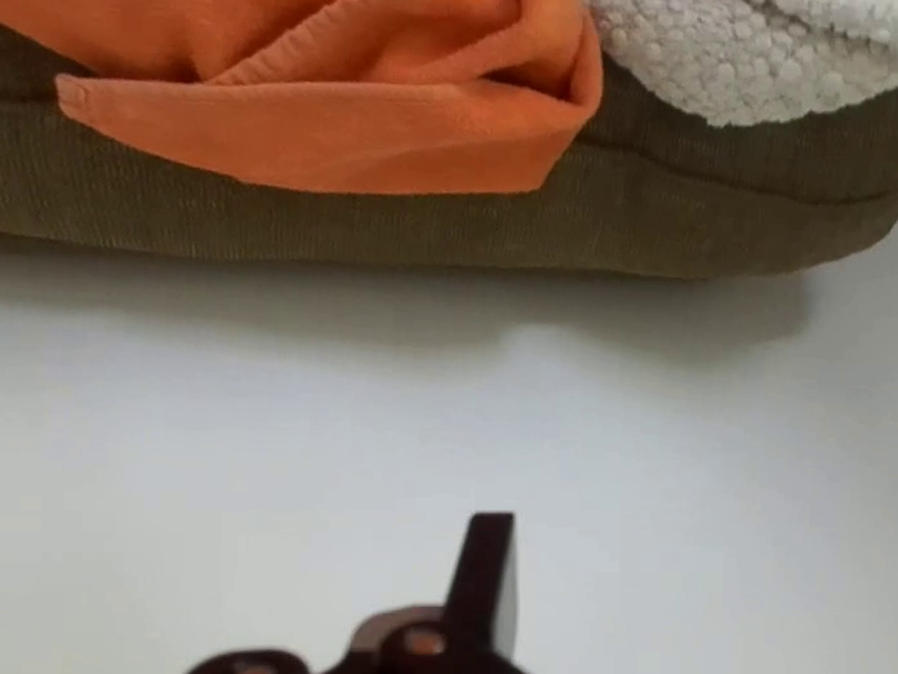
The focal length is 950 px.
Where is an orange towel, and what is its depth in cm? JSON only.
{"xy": [403, 84], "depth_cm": 45.8}
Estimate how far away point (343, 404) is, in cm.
63.6
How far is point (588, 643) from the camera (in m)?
0.612
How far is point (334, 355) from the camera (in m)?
0.650
